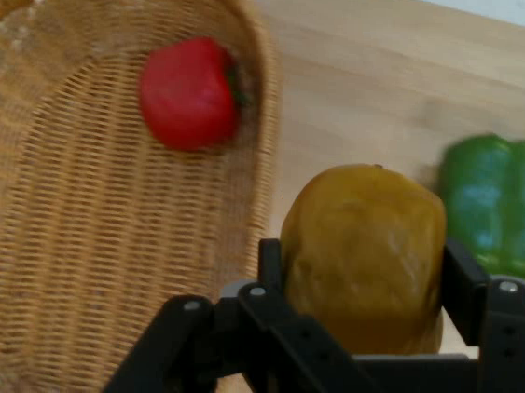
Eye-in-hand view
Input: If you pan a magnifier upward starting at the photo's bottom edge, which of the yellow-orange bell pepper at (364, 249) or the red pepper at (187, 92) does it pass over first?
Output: The yellow-orange bell pepper.
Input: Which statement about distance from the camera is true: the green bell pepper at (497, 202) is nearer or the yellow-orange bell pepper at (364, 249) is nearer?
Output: The yellow-orange bell pepper is nearer.
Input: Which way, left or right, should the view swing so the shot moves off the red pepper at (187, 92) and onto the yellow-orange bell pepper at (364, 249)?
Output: Right.
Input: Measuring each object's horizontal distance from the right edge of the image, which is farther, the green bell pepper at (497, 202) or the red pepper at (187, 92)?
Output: The red pepper.
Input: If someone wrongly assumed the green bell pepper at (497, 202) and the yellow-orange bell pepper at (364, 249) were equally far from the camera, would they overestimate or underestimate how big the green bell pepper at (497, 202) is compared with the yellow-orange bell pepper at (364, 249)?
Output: Underestimate.
